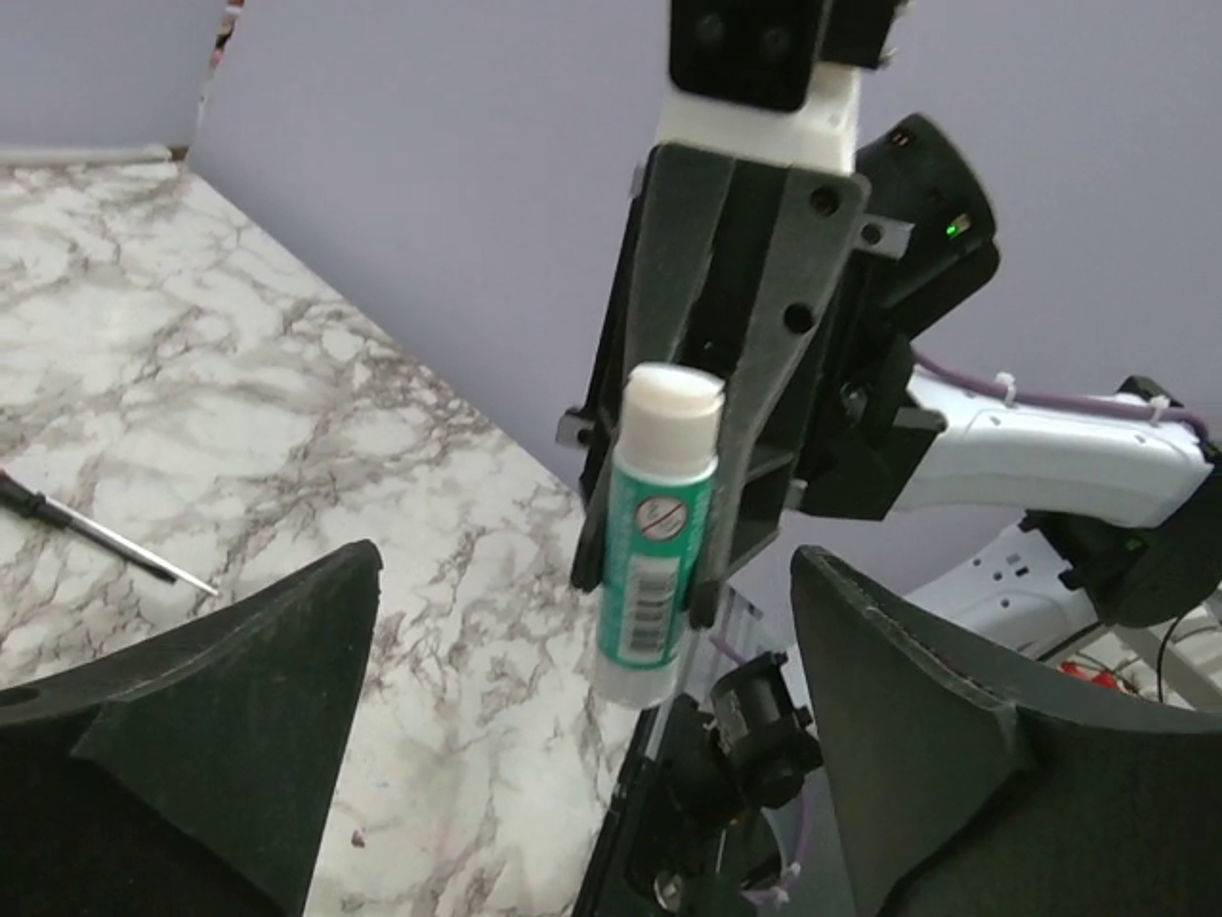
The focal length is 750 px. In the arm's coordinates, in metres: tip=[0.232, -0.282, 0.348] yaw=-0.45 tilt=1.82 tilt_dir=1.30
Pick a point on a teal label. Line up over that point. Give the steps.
Teal label: at (655, 520)
Spot straight below the gripper: (583, 562)
Offset right in the image ≈ 0.004 m
Offset up in the image ≈ -0.004 m
Image right, in the arm's axes = (cos(yaw), sin(yaw)) = (cos(-0.45), sin(-0.45)) = (0.900, -0.435)
Image up, in the arm's axes = (-sin(yaw), cos(yaw)) = (0.435, 0.900)
Move = offset right × image right + offset up × image up = 0.004 × (0.900, -0.435) + (-0.004) × (0.435, 0.900) = (0.002, -0.005) m
New position = tip + move = (0.232, -0.282) + (0.002, -0.005) = (0.234, -0.287) m
Length of the move = √(0.002² + (-0.005)²) = 0.005 m
Lined up to begin with (within 0.02 m)? 0.005 < 0.02, so yes
